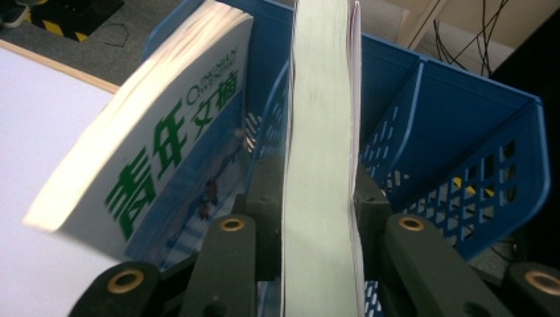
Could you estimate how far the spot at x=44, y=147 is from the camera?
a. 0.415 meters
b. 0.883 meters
a. 0.415 meters
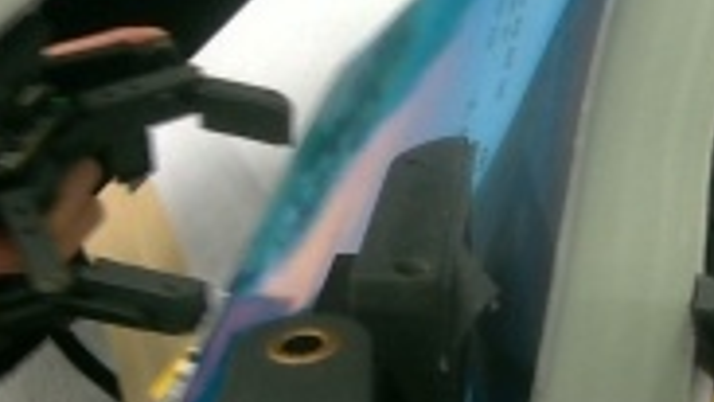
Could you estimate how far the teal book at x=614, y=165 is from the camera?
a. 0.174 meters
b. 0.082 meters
b. 0.082 meters
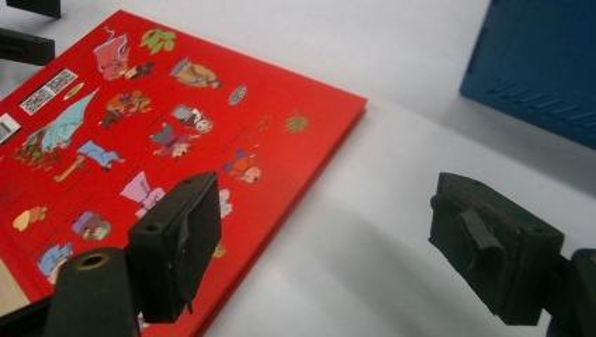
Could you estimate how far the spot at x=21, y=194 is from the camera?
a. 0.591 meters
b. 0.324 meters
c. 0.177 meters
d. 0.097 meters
c. 0.177 meters
